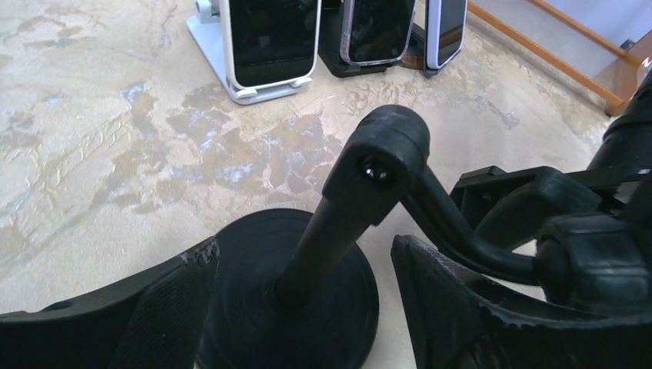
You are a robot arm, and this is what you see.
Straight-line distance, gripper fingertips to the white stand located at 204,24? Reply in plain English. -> Measured from the fingertips, the white stand located at 204,24 is 0.247m away.
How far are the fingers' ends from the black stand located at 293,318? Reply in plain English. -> Distance from the claw tips to the black stand located at 293,318 is estimated at 0.053m.
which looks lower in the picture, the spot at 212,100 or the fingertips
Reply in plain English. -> The fingertips are lower in the picture.
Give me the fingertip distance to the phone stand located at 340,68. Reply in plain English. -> The phone stand located at 340,68 sits 0.210m from the gripper's fingertips.
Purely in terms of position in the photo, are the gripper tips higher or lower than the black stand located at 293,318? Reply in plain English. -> The gripper tips are higher in the photo.
